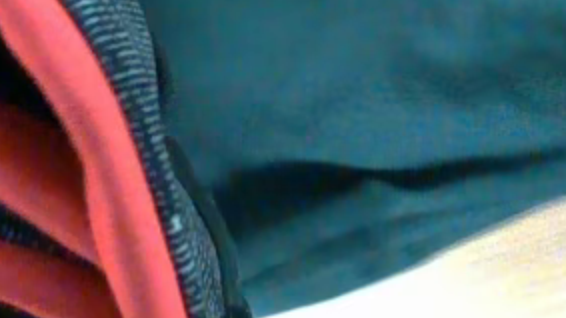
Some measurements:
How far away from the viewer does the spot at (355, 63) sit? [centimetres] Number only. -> 28.4
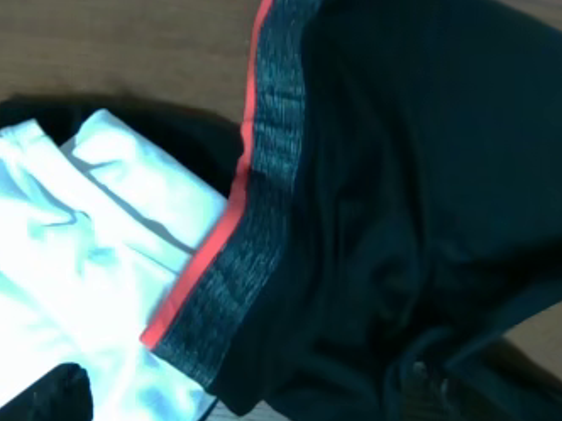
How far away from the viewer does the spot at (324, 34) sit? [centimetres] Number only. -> 41.0
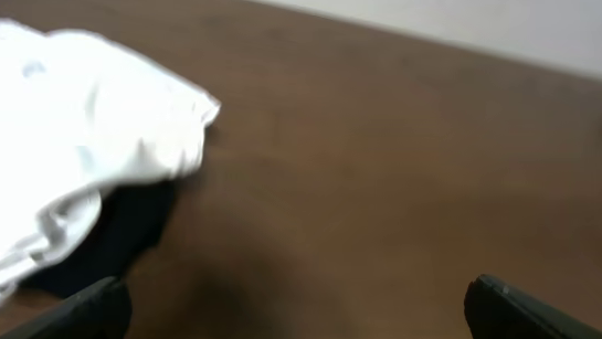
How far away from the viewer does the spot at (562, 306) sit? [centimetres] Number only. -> 31.8
